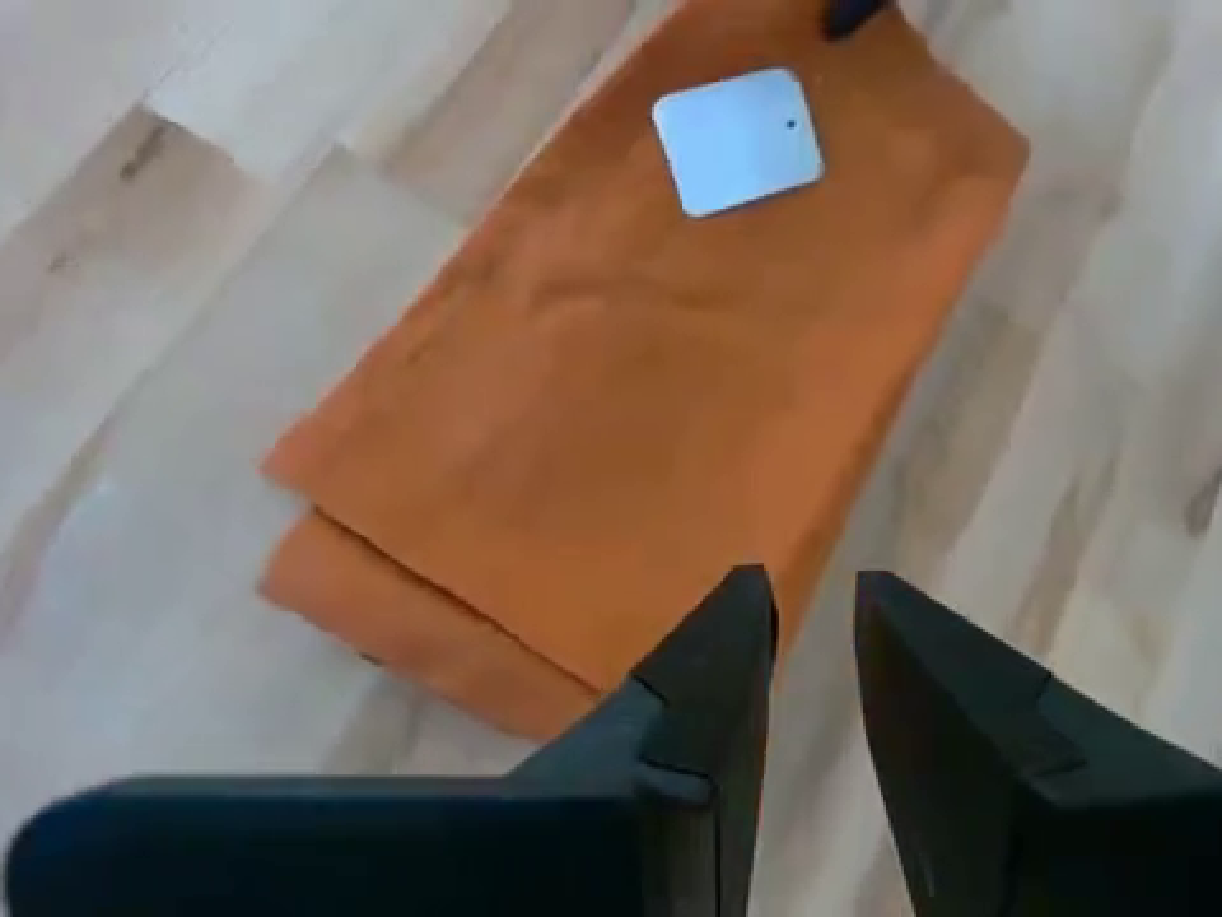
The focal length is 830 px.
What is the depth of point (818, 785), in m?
0.238
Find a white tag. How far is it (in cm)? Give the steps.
Pixel: (742, 136)
Opposite edges: (721, 81), (756, 201)
Apparent size = √((756 - 721)² + (201 - 81)²) = 125 px
Actual size ≈ 3.8 cm
Depth = focal length · actual size / apparent size = 830 · 3.8 / 125 = 25.2 cm
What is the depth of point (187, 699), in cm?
19.5
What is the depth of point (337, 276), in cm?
21.9
